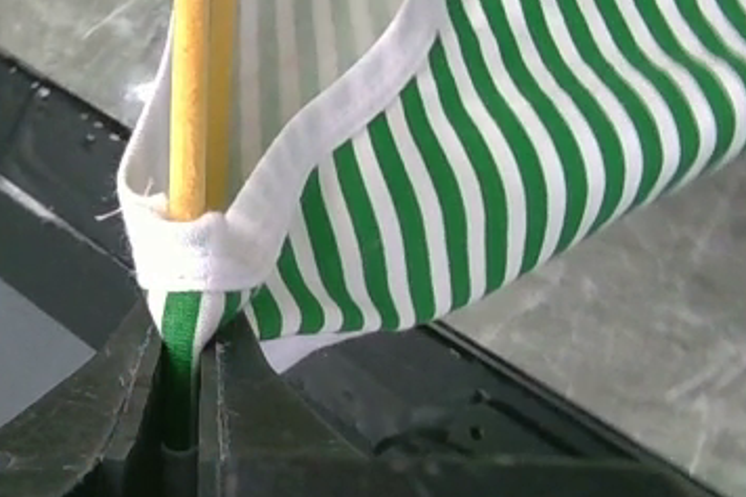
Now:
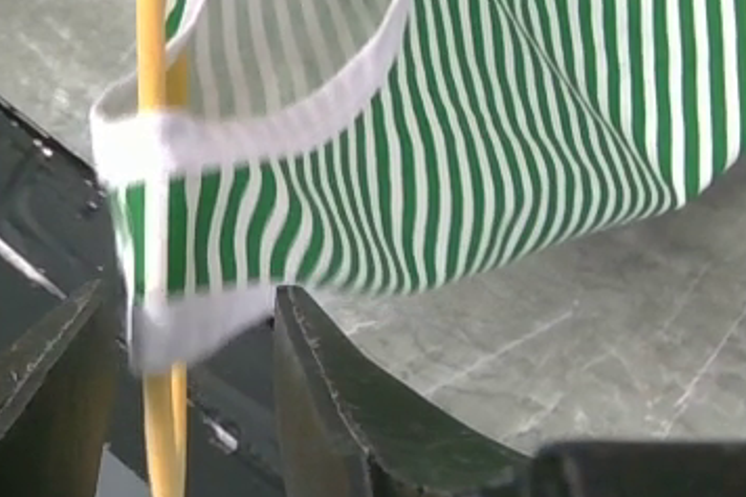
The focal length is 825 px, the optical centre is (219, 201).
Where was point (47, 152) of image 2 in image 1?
[43, 92]
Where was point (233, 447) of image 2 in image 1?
hidden
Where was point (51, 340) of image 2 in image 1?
on the gripper
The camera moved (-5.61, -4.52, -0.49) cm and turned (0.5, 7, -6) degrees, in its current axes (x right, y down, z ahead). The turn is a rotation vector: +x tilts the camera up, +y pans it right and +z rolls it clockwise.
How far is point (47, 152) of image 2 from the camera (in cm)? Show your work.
Same point in image 1: (43, 92)
Lens distortion: small
Without the rotation = (43, 92) rotated by (-0.5, -7, 6) degrees = (-53, 72)
Disparity in x = -53 - 47 = -100 px
Pixels from centre = -53 - 219 = -272 px
Depth = (focal length * move right - pixels from centre * move ahead) / disparity = (825 * (-5.61) - (-272) * (-0.49)) / (-100) = (-4628.25 - 133.28) / (-100) = -4761.53 / (-100) = 47.6 cm
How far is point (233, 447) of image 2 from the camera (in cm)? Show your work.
Same point in image 1: hidden, so can't triangulate
Depth by eye: about 43.6 cm
